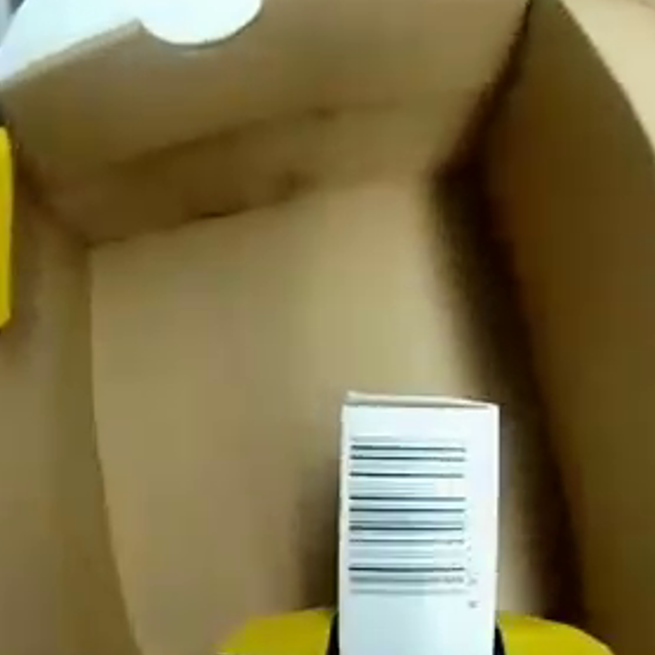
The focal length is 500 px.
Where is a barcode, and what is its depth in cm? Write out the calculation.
Position in the image: (408, 484)
Opposite edges: (408, 439), (408, 594)
Size in pixels = 594 - 439 = 155 px
True size: about 2.7 cm
Distance = focal length * true size / size in pixels = 500 * 2.7 / 155 = 8.7 cm
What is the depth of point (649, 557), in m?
0.097
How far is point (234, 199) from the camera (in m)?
0.148
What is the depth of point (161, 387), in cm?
14.7
